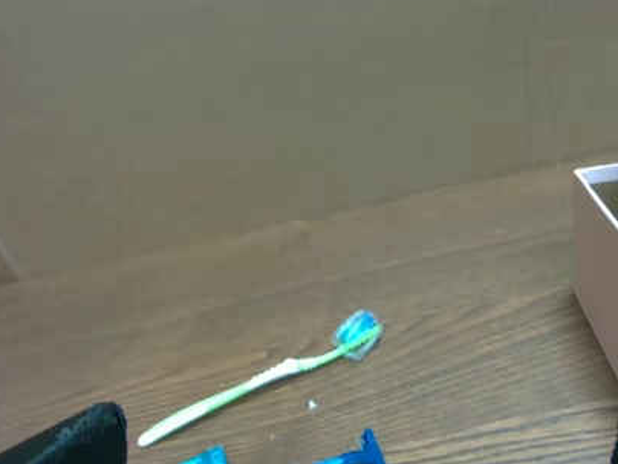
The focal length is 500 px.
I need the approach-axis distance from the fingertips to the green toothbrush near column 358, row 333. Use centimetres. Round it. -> 25 centimetres
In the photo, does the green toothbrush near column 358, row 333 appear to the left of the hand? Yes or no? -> yes
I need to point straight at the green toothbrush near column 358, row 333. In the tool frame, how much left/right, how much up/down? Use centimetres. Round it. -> left by 1 centimetre and down by 15 centimetres
